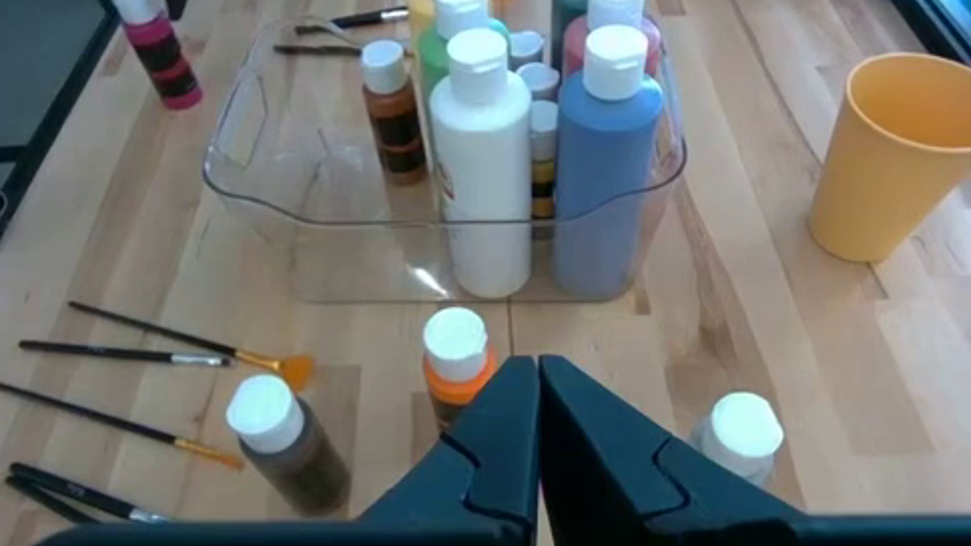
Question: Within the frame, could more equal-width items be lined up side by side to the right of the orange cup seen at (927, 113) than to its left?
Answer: no

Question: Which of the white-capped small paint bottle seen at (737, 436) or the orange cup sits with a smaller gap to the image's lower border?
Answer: the white-capped small paint bottle

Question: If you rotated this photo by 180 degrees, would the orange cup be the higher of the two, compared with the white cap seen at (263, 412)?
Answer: no

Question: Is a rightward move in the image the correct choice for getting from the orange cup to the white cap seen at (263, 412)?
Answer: no

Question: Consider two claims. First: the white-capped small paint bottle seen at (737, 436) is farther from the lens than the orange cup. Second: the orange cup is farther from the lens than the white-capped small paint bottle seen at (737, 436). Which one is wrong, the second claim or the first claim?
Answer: the first claim

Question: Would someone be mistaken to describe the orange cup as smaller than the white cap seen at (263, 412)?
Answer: yes

